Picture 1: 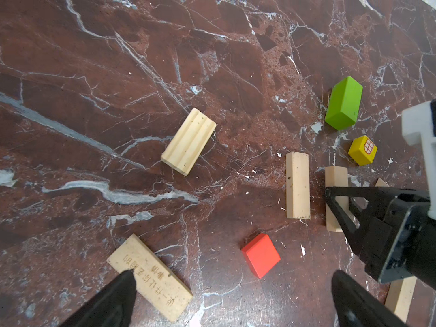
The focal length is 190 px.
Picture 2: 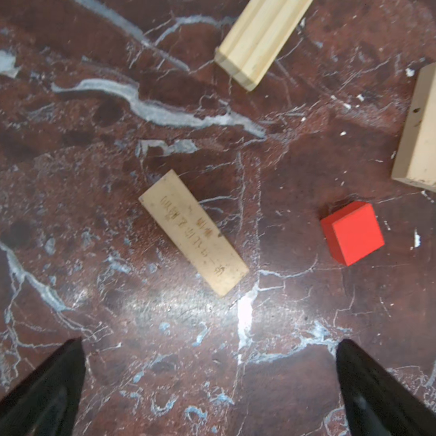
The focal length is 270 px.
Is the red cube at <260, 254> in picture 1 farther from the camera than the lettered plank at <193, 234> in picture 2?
yes

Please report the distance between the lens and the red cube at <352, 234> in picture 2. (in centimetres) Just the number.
17.5

